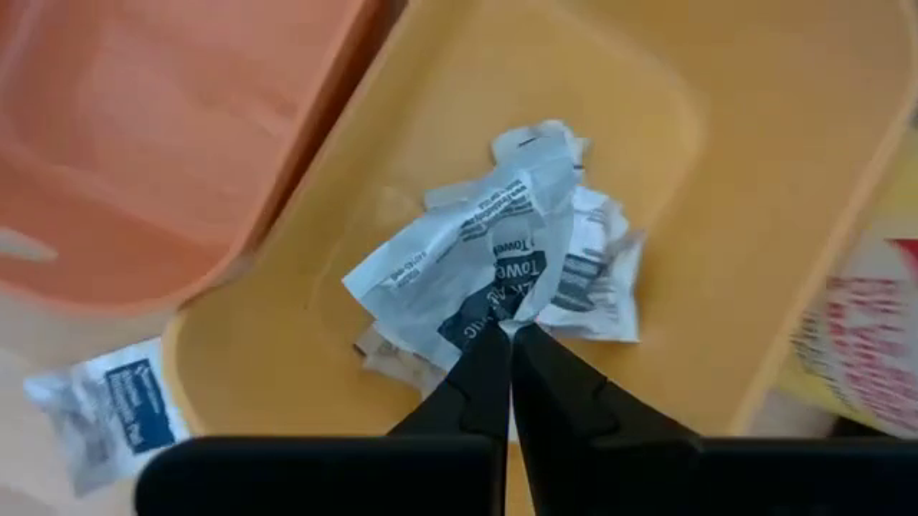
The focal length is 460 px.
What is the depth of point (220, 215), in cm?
17.6
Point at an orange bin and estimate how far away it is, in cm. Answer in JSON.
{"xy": [174, 98], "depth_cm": 17.4}
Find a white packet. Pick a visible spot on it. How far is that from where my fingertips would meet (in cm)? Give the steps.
Where the fingertips would meet: at (505, 340), depth ≈ 10.9 cm
White packet: at (103, 399), depth ≈ 17.7 cm
Forward = object depth − fingertip depth = 17.7 − 10.9 = 6.8 cm
Right of the fingertips ≈ -14.8 cm
Down from the fingertips ≈ 3.5 cm
Straight-line distance = √(forward² + right² + down²) = √(6.8² + (-14.8)² + 3.5²) = 16.7 cm
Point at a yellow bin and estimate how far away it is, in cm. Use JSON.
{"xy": [737, 99], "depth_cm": 17.7}
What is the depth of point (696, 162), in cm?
19.5
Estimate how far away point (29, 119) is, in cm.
16.8
